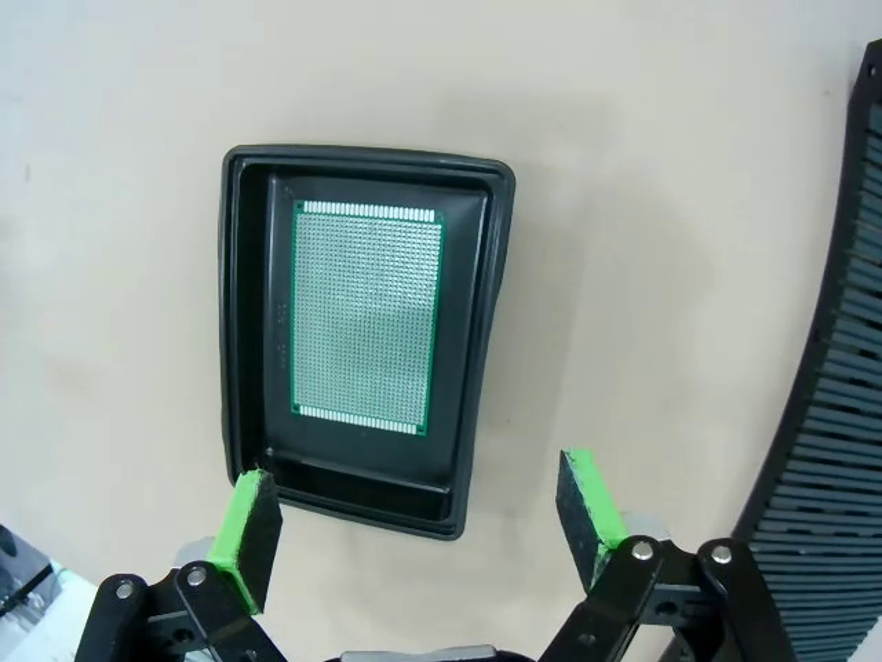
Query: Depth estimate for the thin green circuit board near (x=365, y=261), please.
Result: 24.8 cm
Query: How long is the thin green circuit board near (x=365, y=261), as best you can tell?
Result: 11.9 cm
